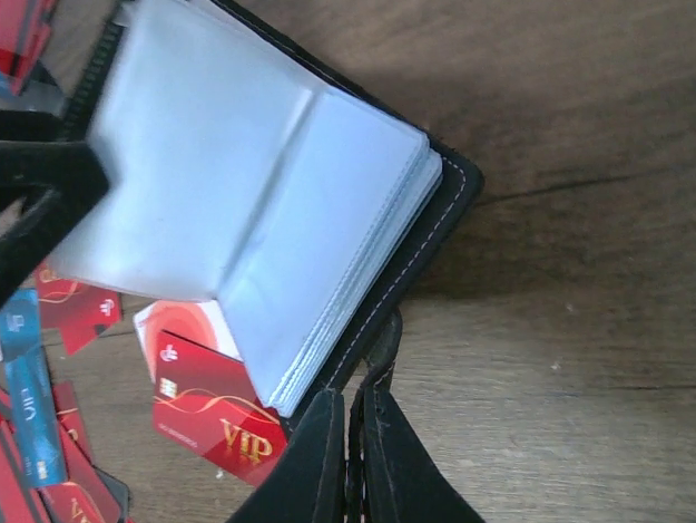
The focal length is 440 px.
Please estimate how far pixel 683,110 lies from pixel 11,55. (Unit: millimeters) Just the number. 360
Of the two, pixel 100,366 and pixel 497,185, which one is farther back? pixel 100,366
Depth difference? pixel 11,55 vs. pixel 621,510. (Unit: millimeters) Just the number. 155
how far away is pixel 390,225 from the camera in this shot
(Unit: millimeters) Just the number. 114
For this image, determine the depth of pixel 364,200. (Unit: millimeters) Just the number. 116
